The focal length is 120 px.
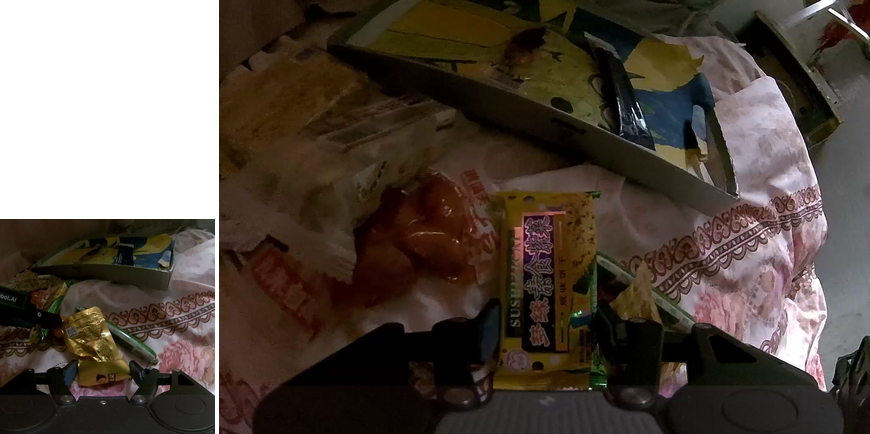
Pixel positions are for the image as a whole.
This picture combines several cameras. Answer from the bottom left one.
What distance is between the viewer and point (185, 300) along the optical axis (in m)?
0.183

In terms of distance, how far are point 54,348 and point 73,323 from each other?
5.5cm

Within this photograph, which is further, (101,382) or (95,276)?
(95,276)

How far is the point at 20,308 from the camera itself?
8.5cm

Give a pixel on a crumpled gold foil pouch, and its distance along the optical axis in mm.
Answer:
(92, 338), 132 mm

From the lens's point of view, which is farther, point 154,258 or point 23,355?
point 154,258

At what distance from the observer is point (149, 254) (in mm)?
264

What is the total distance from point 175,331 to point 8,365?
275 millimetres

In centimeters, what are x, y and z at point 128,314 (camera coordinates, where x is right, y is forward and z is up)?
(3.4, 19.6, 2.0)

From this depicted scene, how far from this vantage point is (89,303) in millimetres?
199

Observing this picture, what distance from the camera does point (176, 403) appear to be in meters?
0.046

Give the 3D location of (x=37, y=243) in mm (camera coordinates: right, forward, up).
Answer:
(-270, 349, 333)

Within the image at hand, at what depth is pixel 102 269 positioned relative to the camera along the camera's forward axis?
0.192 meters

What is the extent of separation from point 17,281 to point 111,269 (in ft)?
0.813

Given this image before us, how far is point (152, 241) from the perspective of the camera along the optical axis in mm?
296

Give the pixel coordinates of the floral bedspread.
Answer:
(184, 321)

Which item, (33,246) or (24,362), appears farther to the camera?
(33,246)

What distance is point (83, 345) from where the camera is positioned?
13.1 cm

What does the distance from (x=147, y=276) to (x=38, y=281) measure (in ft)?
0.686

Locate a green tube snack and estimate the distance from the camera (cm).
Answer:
[132,344], 16.1 cm
